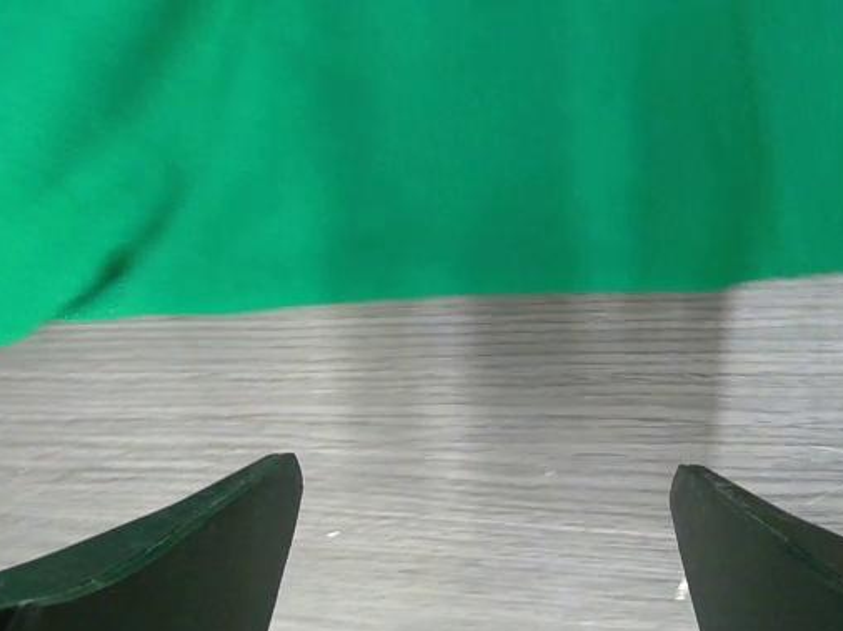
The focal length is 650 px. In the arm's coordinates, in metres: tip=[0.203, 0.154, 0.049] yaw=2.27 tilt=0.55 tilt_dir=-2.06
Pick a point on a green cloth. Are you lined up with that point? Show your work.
Green cloth: pixel (170, 157)
Going straight down, the gripper lands at: (512, 418)
Gap right in the picture ≈ -0.091 m
Gap up in the picture ≈ 0.067 m
Picture right, in the arm's axes = (cos(yaw), sin(yaw)) = (cos(2.27), sin(2.27)) = (-0.644, 0.765)
Picture up, in the arm's axes = (-sin(yaw), cos(yaw)) = (-0.765, -0.644)
Move = gap right × picture right + gap up × picture up = -0.091 × (-0.644, 0.765) + 0.067 × (-0.765, -0.644) = (0.007, -0.113) m
Target = tip + move = (0.203, 0.154) + (0.007, -0.113) = (0.210, 0.041) m
Distance to move = √(0.007² + (-0.113)²) = 0.113 m
Lined up (within 0.02 m)? 0.113 ≥ 0.02, so no
